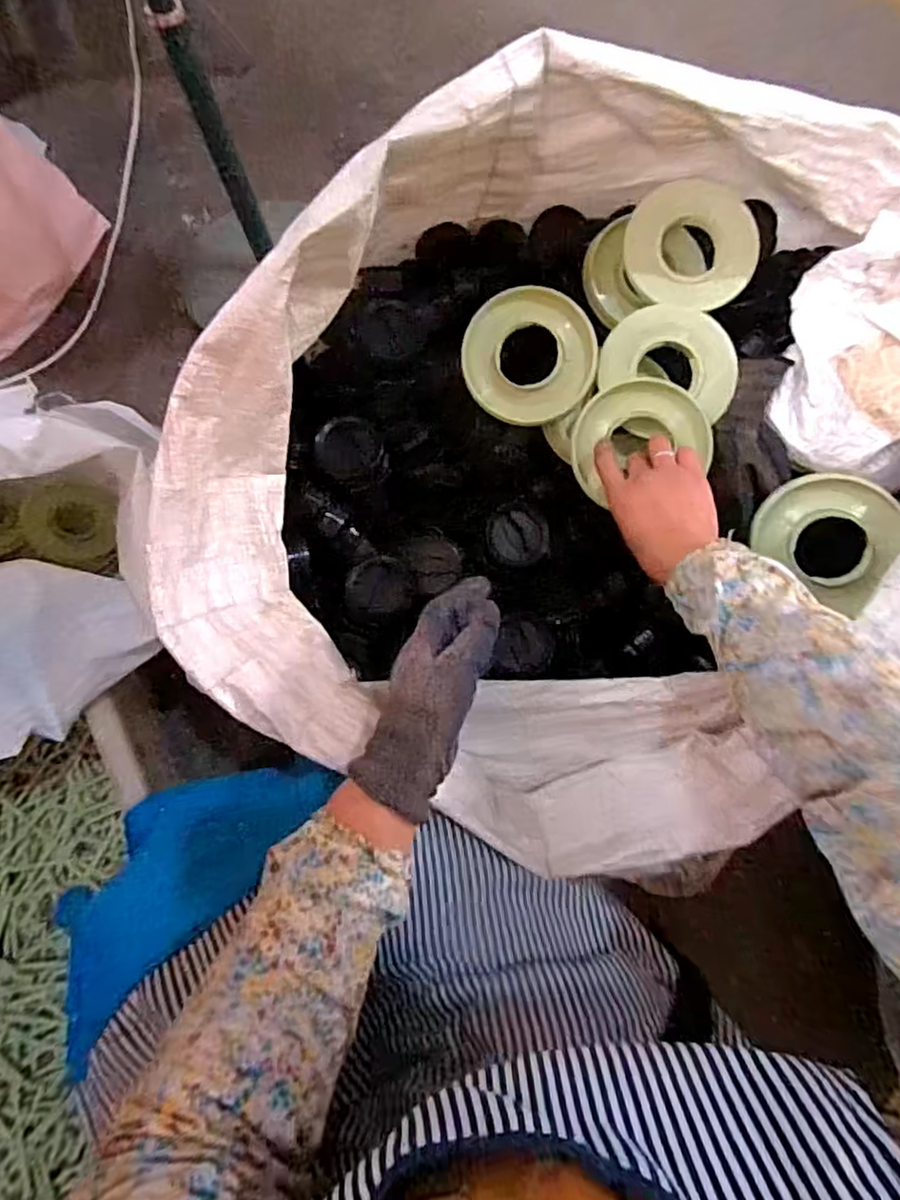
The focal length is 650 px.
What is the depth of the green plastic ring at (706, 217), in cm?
64.4
